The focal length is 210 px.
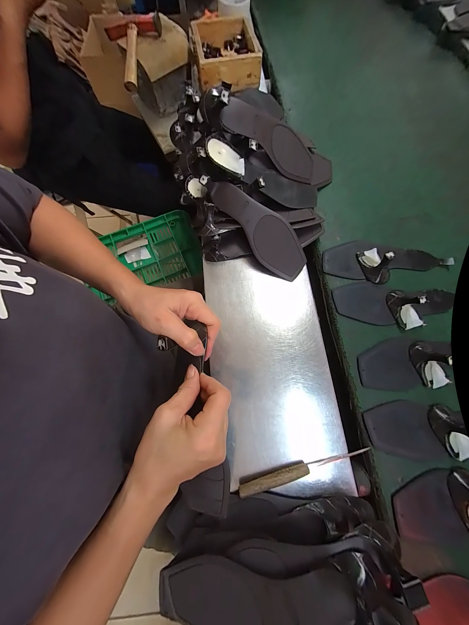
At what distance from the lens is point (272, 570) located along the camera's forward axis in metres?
0.228

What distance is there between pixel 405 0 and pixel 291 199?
3.387 feet

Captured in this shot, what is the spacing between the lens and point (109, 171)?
2.119 ft

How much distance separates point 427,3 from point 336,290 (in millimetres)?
1151

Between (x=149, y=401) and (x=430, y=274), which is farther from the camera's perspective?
(x=430, y=274)

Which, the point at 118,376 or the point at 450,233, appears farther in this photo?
the point at 450,233

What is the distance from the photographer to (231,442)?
31.0 centimetres

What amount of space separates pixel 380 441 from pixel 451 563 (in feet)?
0.529

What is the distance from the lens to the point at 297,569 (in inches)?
8.71

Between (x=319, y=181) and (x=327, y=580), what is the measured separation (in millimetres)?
626

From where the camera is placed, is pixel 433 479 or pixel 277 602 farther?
pixel 433 479

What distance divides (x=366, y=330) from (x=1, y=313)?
1.547ft

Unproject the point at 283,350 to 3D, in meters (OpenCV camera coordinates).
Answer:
(0.084, 0.064, 0.350)

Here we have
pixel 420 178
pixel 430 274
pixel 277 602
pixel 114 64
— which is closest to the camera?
pixel 277 602

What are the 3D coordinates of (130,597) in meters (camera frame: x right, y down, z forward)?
(-0.445, 1.220, 0.882)

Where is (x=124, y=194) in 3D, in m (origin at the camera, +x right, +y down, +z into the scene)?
(-0.381, -0.410, 0.716)

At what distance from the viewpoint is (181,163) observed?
1.380 ft

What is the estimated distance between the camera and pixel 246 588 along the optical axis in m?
0.230

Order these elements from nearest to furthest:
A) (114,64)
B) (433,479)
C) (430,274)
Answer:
(433,479) < (430,274) < (114,64)

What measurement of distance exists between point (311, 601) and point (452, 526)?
0.247m

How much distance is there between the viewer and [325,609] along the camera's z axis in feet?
0.684

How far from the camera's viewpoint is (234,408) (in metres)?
0.325

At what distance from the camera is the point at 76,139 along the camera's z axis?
0.582 meters
